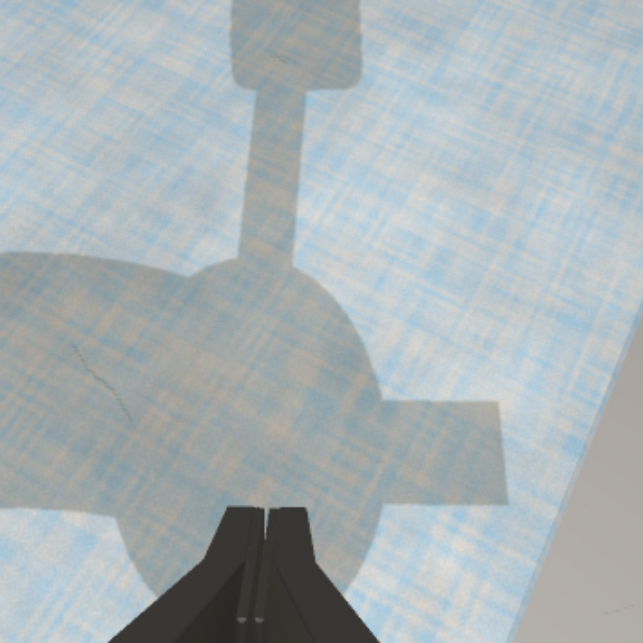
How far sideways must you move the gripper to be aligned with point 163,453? 2.8 centimeters left.
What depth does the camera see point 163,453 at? Approximately 17.3 centimeters.
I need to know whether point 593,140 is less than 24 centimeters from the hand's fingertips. Yes.
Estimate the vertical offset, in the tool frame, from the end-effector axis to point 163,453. 0.4 centimeters up.
